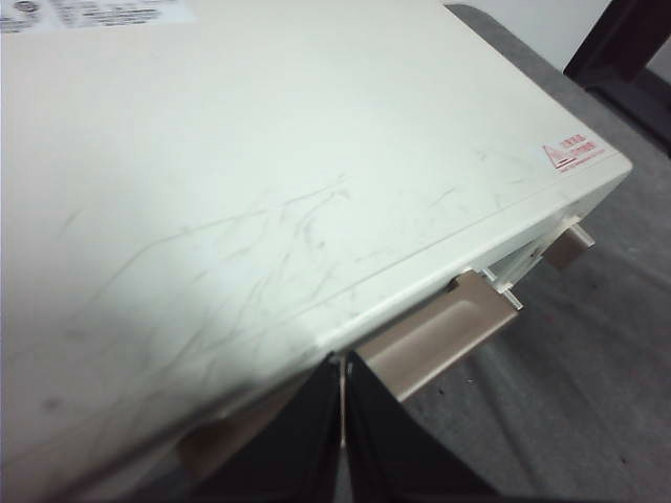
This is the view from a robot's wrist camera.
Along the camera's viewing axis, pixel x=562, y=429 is 16 inches out.
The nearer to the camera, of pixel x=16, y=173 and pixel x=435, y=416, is pixel x=16, y=173.
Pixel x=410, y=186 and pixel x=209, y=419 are 5 inches apart.
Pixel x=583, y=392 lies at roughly 17 inches from the camera.
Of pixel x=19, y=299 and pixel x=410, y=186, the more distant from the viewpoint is pixel x=410, y=186.
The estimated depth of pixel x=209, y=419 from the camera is 5 inches.
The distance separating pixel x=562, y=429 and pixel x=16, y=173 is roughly 17 inches.
